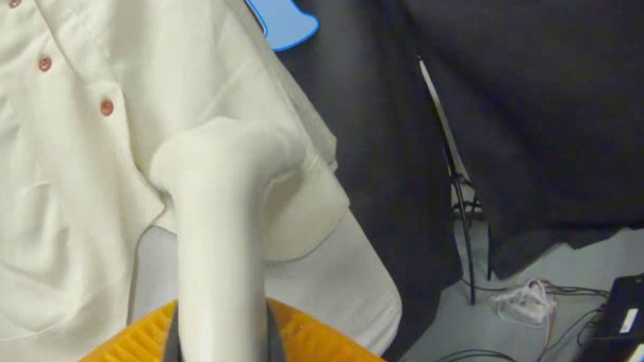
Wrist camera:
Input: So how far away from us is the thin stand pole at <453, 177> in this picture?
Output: approximately 109.4 centimeters
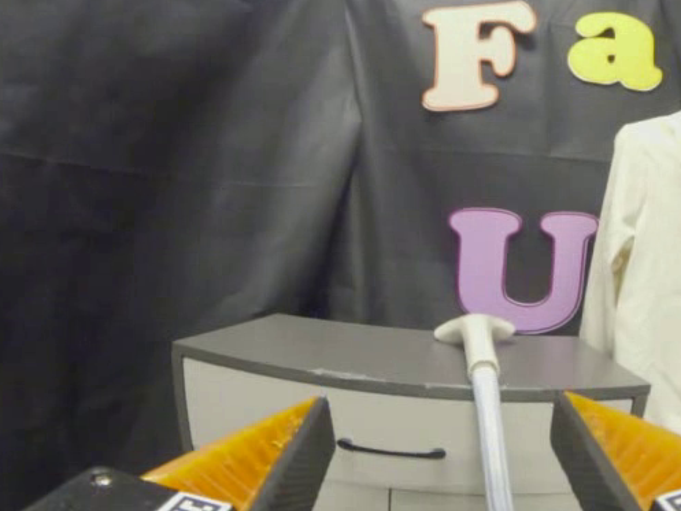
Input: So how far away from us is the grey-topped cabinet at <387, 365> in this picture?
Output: approximately 47.6 centimeters
